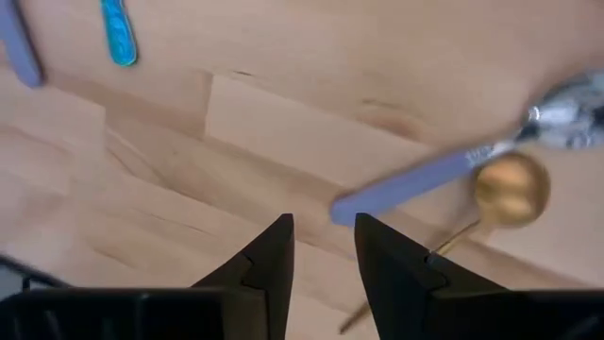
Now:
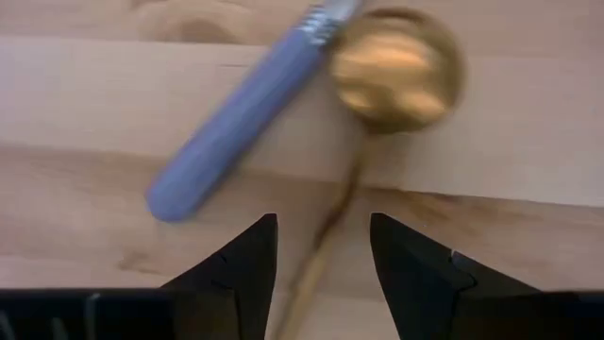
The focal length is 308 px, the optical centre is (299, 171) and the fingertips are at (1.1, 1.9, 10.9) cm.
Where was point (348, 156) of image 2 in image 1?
[464, 220]
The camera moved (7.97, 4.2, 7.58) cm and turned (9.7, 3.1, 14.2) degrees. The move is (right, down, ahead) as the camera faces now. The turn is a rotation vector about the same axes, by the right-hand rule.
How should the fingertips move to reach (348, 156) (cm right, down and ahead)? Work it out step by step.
In image 1: (464, 220)
Lens distortion: small
Without the rotation = (464, 220) rotated by (-9.7, -3.1, -14.2) degrees = (461, 232)
Disparity in x = 461 − 348 = 113 px
Pixels from centre = 461 − 299 = 162 px
Depth = (focal length × move right − pixels from centre × move ahead) ÷ disparity = (308 × 7.97 − 162 × 7.58) ÷ 113 = (2454.76 − 1227.96) ÷ 113 = 1226.8 ÷ 113 = 10.9 cm
Right of the camera = (x − centre x) × depth ÷ focal length = (348 − 299) × 10.9 ÷ 308 = 1.7 cm
Down from the camera = (y − centre y) × depth ÷ focal length = (156 − 171) × 10.9 ÷ 308 = -0.5 cm
Offset = (right, down, depth) − fingertips = (1.7, -0.5, 10.9) − (1.1, 1.9, 10.9) = (0.6, -2.4, 0.0) cm
Between the fingers? no
